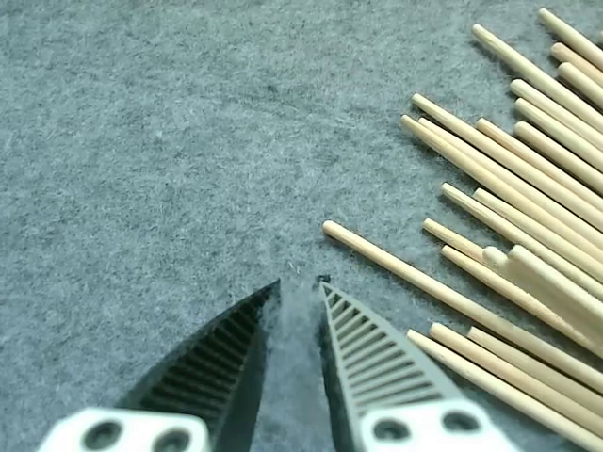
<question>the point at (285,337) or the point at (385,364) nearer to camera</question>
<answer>the point at (385,364)</answer>
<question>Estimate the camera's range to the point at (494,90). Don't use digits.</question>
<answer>nineteen centimetres</answer>
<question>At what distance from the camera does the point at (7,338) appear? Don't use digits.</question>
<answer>nineteen centimetres</answer>
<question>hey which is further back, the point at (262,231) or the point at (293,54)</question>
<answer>the point at (293,54)</answer>
